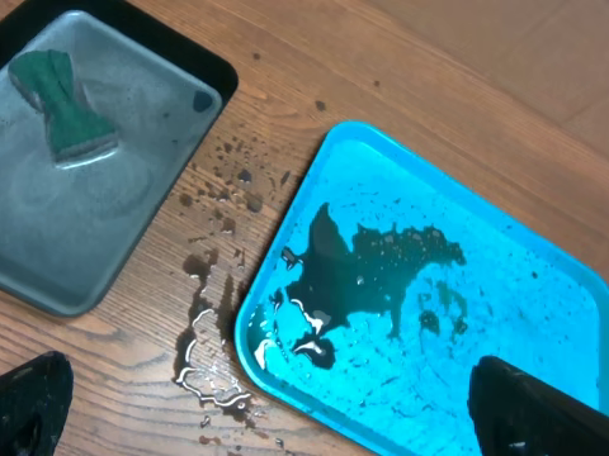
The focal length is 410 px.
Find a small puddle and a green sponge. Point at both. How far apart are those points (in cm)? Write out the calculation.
Small puddle: at (212, 361), depth: about 32.6 cm
Green sponge: at (60, 107), depth: about 34.8 cm
Gap in the image plane: about 24.7 cm
Depth gap = 34.8 - 32.6 = 2.2 cm
Distance = sqrt(gap in the image plane^2 + depth gap^2) = sqrt(24.7^2 + 2.2^2) = 24.8 cm
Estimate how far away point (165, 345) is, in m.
0.319
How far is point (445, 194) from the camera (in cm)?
47.6
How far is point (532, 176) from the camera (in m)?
0.553
